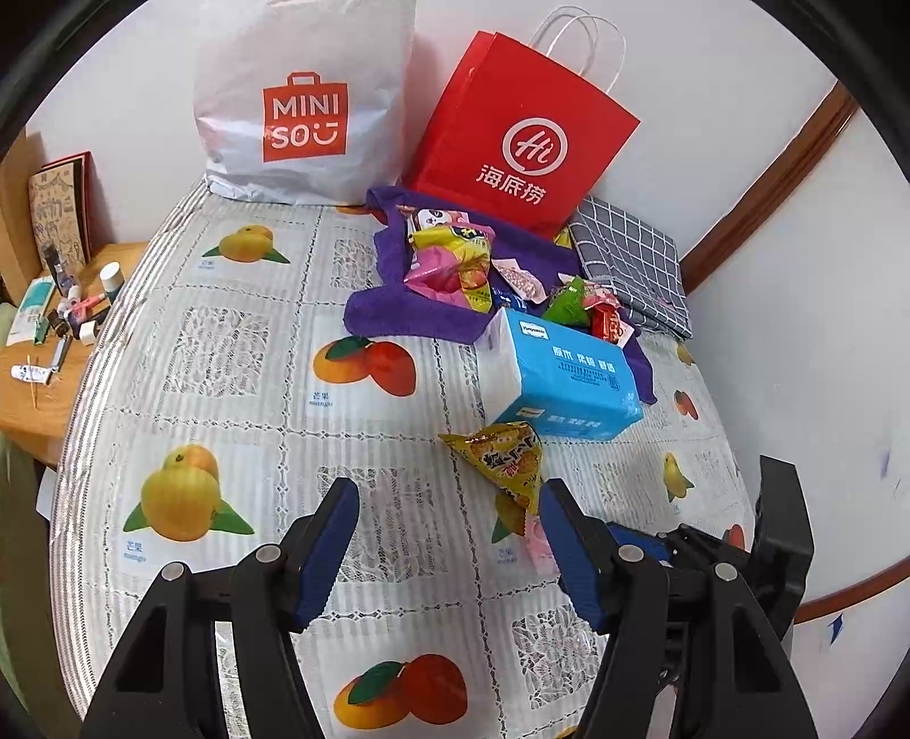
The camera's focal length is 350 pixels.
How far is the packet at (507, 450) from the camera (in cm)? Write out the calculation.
Actual size ≈ 5.1 cm
Edge pixels: (485, 477), (529, 425)
Apparent size = √((529 - 485)² + (477 - 425)²) = 68 px
Depth = focal length · actual size / apparent size = 350 · 5.1 / 68 = 26.2 cm
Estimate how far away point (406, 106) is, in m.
0.36
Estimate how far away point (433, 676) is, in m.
0.16
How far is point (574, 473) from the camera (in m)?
0.30
